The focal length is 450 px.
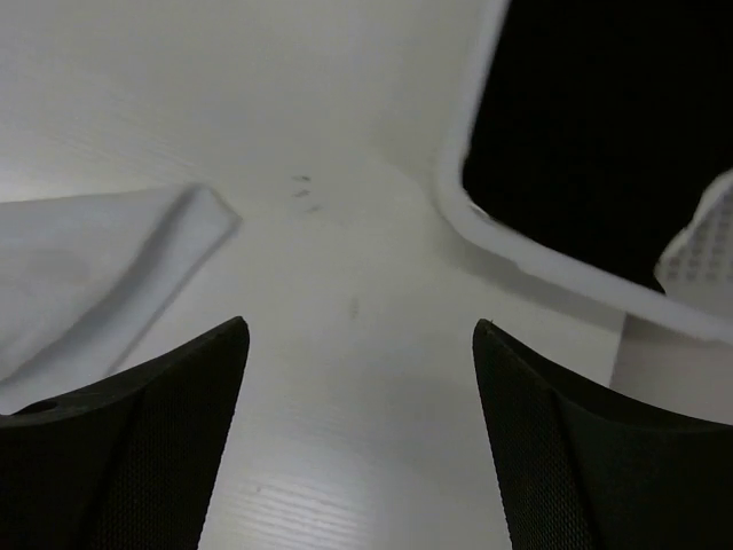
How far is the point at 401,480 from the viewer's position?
13.06 inches

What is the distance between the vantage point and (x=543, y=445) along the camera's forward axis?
3.39 inches

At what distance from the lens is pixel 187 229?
0.30 m

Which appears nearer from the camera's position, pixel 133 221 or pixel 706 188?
pixel 133 221

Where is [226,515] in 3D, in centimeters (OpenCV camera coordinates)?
(-10.1, 16.3, 29.8)

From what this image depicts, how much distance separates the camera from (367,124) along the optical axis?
0.33 m

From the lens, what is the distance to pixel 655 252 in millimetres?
316

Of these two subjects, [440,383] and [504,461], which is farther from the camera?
[440,383]

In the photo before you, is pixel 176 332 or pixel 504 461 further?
pixel 176 332

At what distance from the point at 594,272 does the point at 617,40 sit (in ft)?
0.55

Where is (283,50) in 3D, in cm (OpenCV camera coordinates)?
(-6.7, -15.8, 31.9)

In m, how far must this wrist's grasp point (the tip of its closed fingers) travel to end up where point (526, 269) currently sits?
0.13

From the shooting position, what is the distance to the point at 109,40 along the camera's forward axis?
0.947 ft

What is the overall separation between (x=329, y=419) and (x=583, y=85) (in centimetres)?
28.8

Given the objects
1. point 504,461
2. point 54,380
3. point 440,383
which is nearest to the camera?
point 504,461

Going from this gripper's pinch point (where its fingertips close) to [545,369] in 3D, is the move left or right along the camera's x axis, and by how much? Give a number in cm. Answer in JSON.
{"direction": "right", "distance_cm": 4.3}

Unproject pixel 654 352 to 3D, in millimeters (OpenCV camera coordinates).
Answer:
(243, 70, 390)

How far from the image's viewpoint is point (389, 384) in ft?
1.09

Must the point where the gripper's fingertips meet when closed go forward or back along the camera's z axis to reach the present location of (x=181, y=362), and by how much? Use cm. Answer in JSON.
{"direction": "back", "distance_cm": 4.8}

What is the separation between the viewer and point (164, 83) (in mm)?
297

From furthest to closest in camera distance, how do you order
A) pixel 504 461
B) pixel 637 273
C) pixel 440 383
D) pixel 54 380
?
pixel 440 383 → pixel 637 273 → pixel 54 380 → pixel 504 461

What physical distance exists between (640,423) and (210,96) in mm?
316

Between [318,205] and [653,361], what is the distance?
0.32 m

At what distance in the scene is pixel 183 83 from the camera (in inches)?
11.81

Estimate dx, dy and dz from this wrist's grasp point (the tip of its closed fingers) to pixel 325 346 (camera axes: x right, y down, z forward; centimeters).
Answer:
(-3.0, 3.4, 17.0)

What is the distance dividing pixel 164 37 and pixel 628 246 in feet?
1.14

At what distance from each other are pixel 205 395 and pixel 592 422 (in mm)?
88
